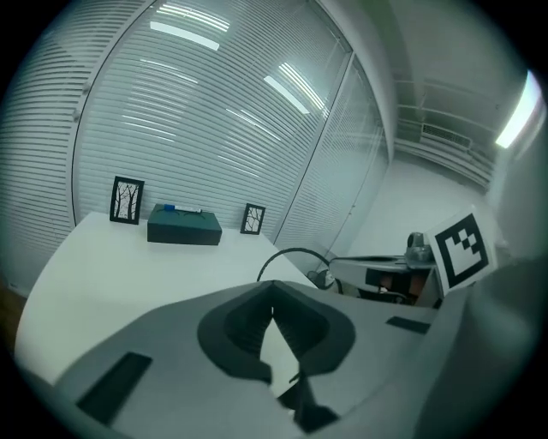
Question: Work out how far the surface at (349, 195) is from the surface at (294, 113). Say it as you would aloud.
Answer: one hundred twelve centimetres

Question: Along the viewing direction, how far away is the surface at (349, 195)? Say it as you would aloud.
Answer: one hundred thirty-three centimetres

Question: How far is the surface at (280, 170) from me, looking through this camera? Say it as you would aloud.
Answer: sixty-eight centimetres

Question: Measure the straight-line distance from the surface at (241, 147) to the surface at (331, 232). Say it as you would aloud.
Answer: one hundred thirty-two centimetres

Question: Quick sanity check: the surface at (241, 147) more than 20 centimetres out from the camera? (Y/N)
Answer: Y

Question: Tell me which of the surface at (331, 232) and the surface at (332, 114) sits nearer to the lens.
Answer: the surface at (332, 114)

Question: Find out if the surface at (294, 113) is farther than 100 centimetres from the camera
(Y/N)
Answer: N

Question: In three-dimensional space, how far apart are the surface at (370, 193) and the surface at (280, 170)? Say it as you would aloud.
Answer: one hundred ninety-two centimetres

